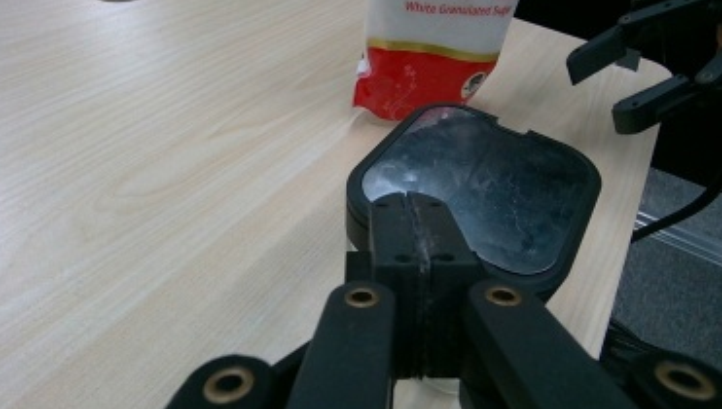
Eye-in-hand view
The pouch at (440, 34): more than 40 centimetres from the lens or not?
Nope
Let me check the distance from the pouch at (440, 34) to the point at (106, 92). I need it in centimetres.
23.9
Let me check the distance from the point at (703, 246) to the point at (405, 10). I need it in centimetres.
132.6
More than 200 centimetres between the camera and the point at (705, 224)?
Nope
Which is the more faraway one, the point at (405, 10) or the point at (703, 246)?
point at (703, 246)
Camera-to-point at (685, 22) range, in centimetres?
26.7
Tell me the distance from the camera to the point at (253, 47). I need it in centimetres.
36.9
